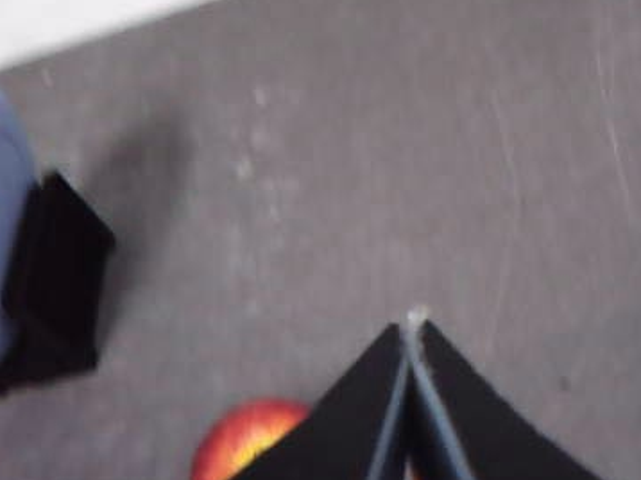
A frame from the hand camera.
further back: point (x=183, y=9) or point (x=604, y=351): Point (x=183, y=9).
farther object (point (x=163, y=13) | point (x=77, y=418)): Point (x=163, y=13).
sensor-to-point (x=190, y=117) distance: 68.6 centimeters.
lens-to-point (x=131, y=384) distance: 52.9 centimeters.
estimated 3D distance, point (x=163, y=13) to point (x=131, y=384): 43.1 centimeters.
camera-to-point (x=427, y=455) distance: 10.9 centimeters.
